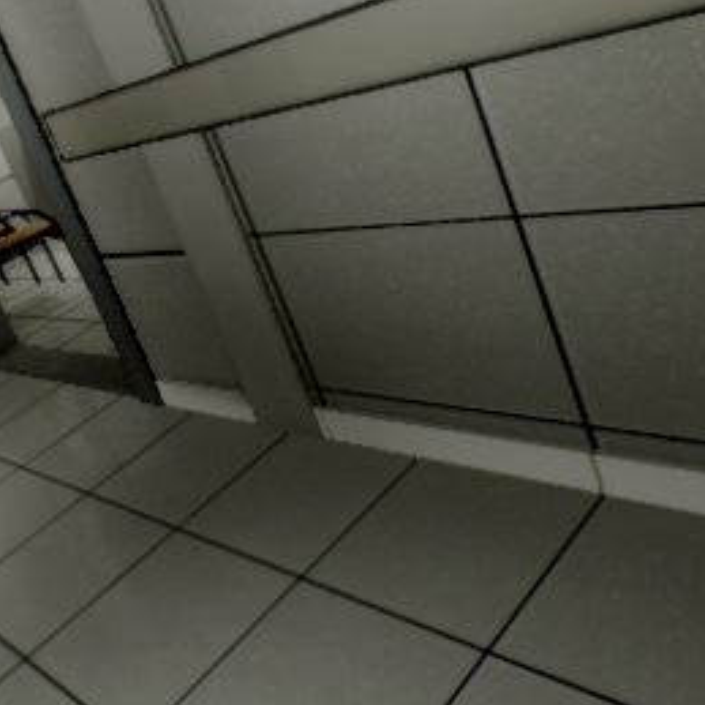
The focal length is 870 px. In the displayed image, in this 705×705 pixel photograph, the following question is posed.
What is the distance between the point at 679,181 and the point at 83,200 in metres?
2.00

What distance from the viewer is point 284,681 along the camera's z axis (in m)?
1.85

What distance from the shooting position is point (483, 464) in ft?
7.38

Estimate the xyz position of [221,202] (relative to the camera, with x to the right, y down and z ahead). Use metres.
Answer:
(-0.37, -0.42, 2.34)

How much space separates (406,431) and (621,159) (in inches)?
39.5

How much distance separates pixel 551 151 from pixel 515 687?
3.10 ft

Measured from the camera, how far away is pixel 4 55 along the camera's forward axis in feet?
8.69

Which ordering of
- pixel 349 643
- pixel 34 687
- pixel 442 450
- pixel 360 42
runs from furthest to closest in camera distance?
1. pixel 442 450
2. pixel 34 687
3. pixel 349 643
4. pixel 360 42

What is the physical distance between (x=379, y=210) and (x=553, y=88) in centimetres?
55

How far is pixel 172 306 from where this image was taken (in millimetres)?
2855

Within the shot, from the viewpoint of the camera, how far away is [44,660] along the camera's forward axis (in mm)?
2131

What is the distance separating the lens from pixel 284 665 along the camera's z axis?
1.89 m

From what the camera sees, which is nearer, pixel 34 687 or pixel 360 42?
pixel 360 42

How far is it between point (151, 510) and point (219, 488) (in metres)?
0.21

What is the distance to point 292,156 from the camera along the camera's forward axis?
82.6 inches

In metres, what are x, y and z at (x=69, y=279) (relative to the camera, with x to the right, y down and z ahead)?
(-1.88, -0.49, 5.52)

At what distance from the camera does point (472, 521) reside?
2.10 metres

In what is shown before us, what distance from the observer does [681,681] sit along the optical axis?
5.25ft

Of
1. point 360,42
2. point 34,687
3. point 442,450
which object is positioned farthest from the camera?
point 442,450

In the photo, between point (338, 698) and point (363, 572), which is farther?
point (363, 572)

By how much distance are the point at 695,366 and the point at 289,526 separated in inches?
41.1

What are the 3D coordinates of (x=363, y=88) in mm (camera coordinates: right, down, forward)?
(18, -560, 1788)

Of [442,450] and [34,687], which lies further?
[442,450]
